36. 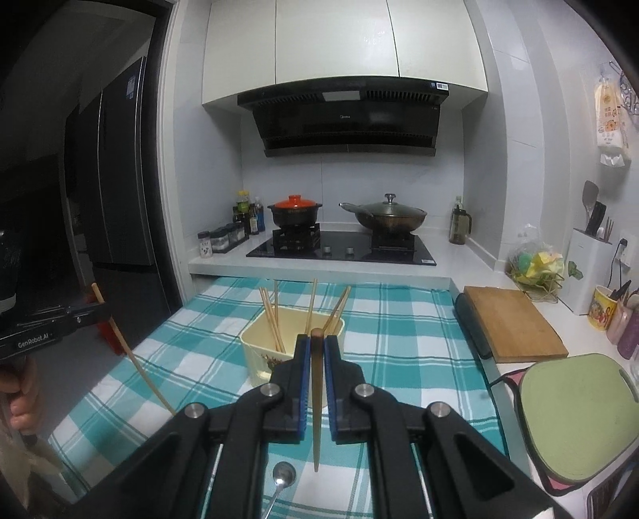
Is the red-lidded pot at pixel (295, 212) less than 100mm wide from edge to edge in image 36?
no
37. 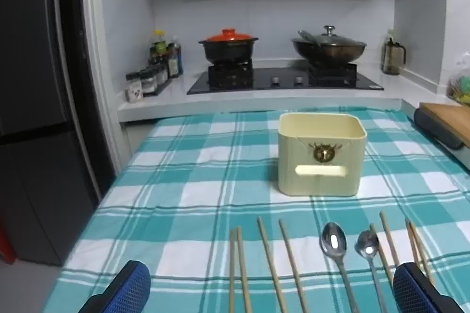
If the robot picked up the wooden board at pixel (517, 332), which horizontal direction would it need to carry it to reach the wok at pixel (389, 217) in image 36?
left
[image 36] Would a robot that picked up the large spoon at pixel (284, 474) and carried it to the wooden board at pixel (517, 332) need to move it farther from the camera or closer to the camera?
farther
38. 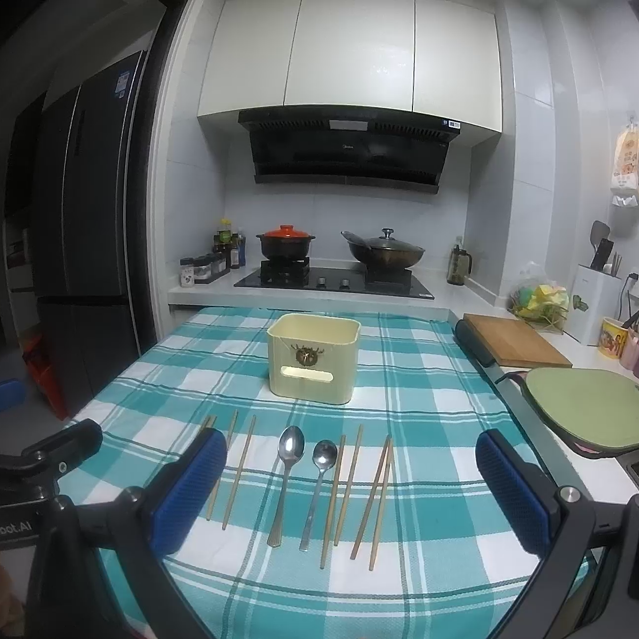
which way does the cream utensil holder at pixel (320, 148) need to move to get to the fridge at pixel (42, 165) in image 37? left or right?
left
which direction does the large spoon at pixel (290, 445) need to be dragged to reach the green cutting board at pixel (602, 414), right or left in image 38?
right
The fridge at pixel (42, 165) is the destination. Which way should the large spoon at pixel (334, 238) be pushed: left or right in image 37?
left
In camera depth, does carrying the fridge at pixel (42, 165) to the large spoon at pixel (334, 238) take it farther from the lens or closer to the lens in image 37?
closer
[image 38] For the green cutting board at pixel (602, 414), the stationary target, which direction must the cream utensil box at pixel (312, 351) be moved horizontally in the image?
right
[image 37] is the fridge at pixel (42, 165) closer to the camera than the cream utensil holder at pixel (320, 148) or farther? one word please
farther
